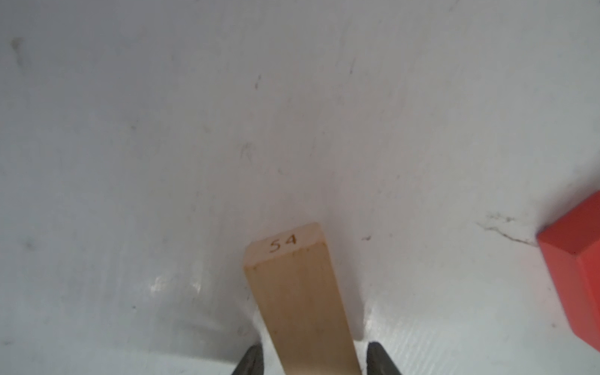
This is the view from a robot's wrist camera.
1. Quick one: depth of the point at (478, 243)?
3.8 in from the camera.
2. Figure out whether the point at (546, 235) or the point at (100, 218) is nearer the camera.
Pretty sure it's the point at (100, 218).
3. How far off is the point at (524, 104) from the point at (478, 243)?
They're about 1.8 in apart.
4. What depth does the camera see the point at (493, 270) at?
About 4.0 in.
